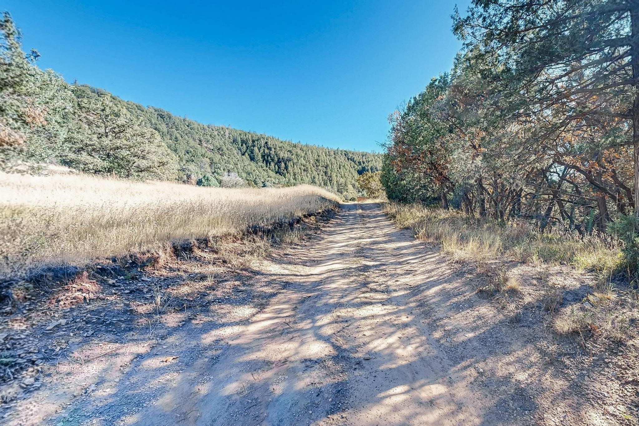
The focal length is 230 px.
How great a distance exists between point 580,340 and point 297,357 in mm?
2933

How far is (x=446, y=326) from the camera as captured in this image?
299 cm

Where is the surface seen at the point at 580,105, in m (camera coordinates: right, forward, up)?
(5.49, 4.81, 2.25)

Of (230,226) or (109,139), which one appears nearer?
(230,226)

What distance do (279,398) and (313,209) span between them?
12.3 m

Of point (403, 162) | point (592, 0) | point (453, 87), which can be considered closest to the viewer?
point (592, 0)

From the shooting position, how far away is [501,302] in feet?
10.8

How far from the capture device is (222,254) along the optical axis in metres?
5.26

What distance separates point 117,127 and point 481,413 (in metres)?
30.9

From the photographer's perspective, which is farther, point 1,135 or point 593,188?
point 593,188

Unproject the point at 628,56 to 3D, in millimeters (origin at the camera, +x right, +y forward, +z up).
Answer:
(5015, 3719, 2549)

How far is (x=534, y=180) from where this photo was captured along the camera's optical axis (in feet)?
31.2

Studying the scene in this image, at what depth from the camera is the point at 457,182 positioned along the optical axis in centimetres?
1040

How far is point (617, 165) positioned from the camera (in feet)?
21.5

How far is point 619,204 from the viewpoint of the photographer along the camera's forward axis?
296 inches

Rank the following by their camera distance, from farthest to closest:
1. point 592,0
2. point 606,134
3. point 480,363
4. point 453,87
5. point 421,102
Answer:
point 421,102 > point 453,87 > point 606,134 > point 592,0 > point 480,363

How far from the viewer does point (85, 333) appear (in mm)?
2408

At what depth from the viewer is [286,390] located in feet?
6.61

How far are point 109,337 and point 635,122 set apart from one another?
8660 millimetres

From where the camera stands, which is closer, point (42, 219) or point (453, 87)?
point (42, 219)

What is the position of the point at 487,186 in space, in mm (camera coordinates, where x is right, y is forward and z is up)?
(8733, 11922, 1397)

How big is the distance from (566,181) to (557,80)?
6.39m

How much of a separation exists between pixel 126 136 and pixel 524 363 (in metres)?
30.8
